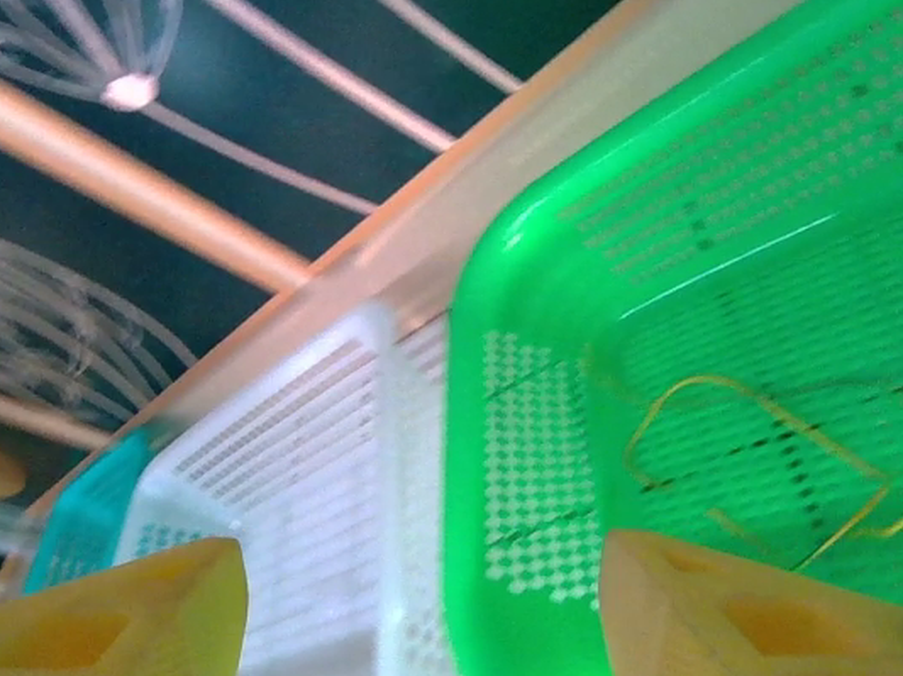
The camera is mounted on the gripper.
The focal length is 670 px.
1. quick check: the green basket @ (676,248) left or right of the tool tip
Right
2. Measured only along the gripper's pointing direction, how far away from the fingertips is the green basket @ (676,248)? Use inches. Don't use digits.
Eleven inches
